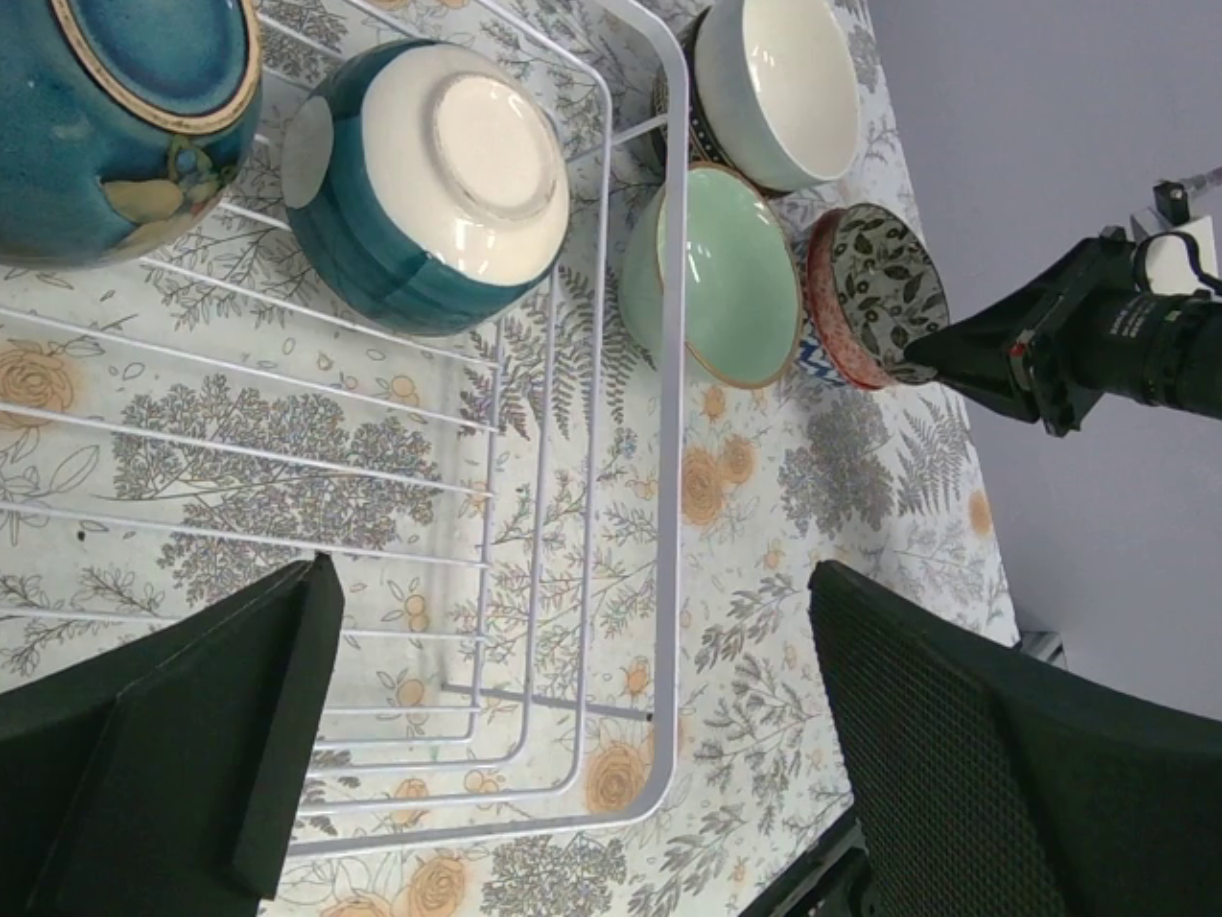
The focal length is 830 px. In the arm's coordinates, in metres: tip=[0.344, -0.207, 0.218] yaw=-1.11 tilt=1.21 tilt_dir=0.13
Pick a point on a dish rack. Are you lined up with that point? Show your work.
Dish rack: pixel (426, 752)
Spot straight below the gripper: (211, 607)
Error right in the picture ≈ 0.094 m
Error up in the picture ≈ -0.058 m
Picture right, in the arm's axes = (cos(yaw), sin(yaw)) = (cos(-1.11), sin(-1.11)) = (0.445, -0.896)
Picture up, in the arm's axes = (-sin(yaw), cos(yaw)) = (0.896, 0.445)
Move = error right · picture right + error up · picture up = 0.094 · (0.445, -0.896) + (-0.058) · (0.896, 0.445) = (-0.010, -0.110) m
Goal = tip + move = (0.344, -0.207) + (-0.010, -0.110) = (0.334, -0.317) m
Length of the move = √((-0.010)² + (-0.110)²) = 0.110 m
Lined up (within 0.02 m)? 0.110 ≥ 0.02, so no
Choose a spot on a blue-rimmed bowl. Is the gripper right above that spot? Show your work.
Blue-rimmed bowl: pixel (426, 202)
Spot straight below the gripper: (211, 607)
Error right in the picture ≈ 0.034 m
Error up in the picture ≈ 0.137 m
Picture right, in the arm's axes = (cos(yaw), sin(yaw)) = (cos(-1.11), sin(-1.11)) = (0.445, -0.896)
Picture up, in the arm's axes = (-sin(yaw), cos(yaw)) = (0.896, 0.445)
Move = error right · picture right + error up · picture up = 0.034 · (0.445, -0.896) + 0.137 · (0.896, 0.445) = (0.138, 0.031) m
Goal = tip + move = (0.344, -0.207) + (0.138, 0.031) = (0.482, -0.176) m
Length of the move = √(0.138² + 0.031²) = 0.141 m
Lined up (within 0.02 m)? 0.141 ≥ 0.02, so no
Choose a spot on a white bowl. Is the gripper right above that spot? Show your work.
White bowl: pixel (777, 87)
Spot straight below the gripper: (211, 607)
Error right in the picture ≈ 0.233 m
Error up in the picture ≈ 0.276 m
Picture right, in the arm's axes = (cos(yaw), sin(yaw)) = (cos(-1.11), sin(-1.11)) = (0.445, -0.896)
Picture up, in the arm's axes = (-sin(yaw), cos(yaw)) = (0.896, 0.445)
Move = error right · picture right + error up · picture up = 0.233 · (0.445, -0.896) + 0.276 · (0.896, 0.445) = (0.351, -0.086) m
Goal = tip + move = (0.344, -0.207) + (0.351, -0.086) = (0.695, -0.293) m
Length of the move = √(0.351² + (-0.086)²) = 0.361 m
Lined up (within 0.02 m)? 0.361 ≥ 0.02, so no
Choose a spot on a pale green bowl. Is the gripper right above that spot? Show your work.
Pale green bowl: pixel (743, 302)
Spot straight below the gripper: (211, 607)
Error right in the picture ≈ 0.262 m
Error up in the picture ≈ 0.178 m
Picture right, in the arm's axes = (cos(yaw), sin(yaw)) = (cos(-1.11), sin(-1.11)) = (0.445, -0.896)
Picture up, in the arm's axes = (-sin(yaw), cos(yaw)) = (0.896, 0.445)
Move = error right · picture right + error up · picture up = 0.262 · (0.445, -0.896) + 0.178 · (0.896, 0.445) = (0.276, -0.156) m
Goal = tip + move = (0.344, -0.207) + (0.276, -0.156) = (0.620, -0.363) m
Length of the move = √(0.276² + (-0.156)²) = 0.317 m
Lined up (within 0.02 m)? 0.317 ≥ 0.02, so no
